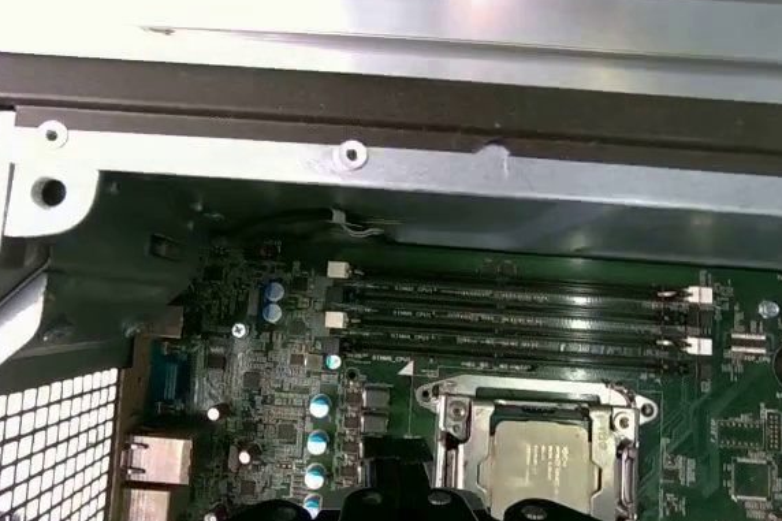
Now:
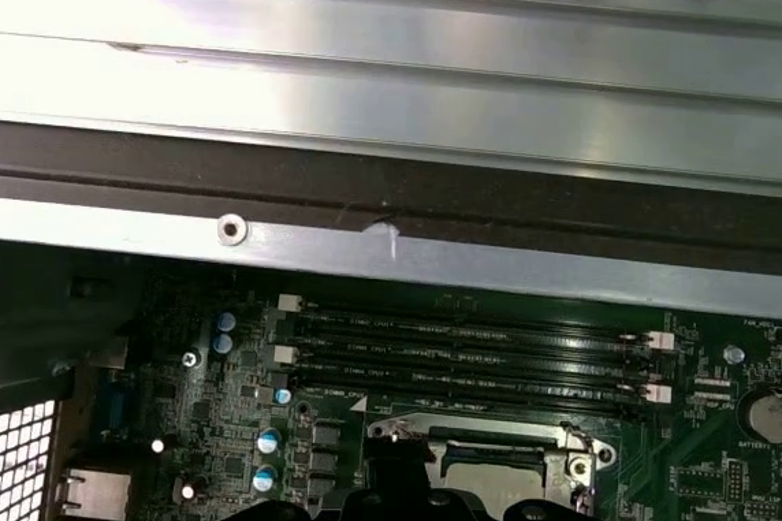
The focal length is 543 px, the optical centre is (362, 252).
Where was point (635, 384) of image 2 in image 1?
[674, 339]
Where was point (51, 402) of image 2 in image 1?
[114, 370]
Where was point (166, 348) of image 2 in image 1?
[215, 320]
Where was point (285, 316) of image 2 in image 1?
[332, 283]
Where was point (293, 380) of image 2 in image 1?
[343, 346]
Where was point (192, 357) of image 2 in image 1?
[241, 328]
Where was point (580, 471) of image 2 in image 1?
[624, 425]
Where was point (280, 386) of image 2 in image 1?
[332, 351]
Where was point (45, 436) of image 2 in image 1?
[111, 403]
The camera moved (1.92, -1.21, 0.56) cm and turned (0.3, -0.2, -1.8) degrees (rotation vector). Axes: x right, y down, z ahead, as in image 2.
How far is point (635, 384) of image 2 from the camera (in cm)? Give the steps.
In image 1: (674, 339)
Lens distortion: small
Without the rotation = (674, 339) rotated by (-0.3, 0.2, 1.8) degrees = (674, 352)
Parallax in x = 674 - 635 = 39 px
Pixels from centre = 674 - 362 = 312 px
Depth = (focal length × move right - pixels from centre × move ahead) / parallax = (543 × 1.92 - 312 × 0.56) / 39 = (1042.56 - 174.72) / 39 = 867.84 / 39 = 22.3 cm
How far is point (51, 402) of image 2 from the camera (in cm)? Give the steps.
In image 1: (114, 370)
Lens distortion: small
Without the rotation = (114, 370) rotated by (-0.3, 0.2, 1.8) degrees = (112, 365)
Parallax in x = 112 - 51 = 61 px
Pixels from centre = 112 - 362 = -250 px
Depth = (focal length × move right - pixels from centre × move ahead) / parallax = (543 × 1.92 - (-250) × 0.56) / 61 = (1042.56 - (-140)) / 61 = 1182.56 / 61 = 19.4 cm
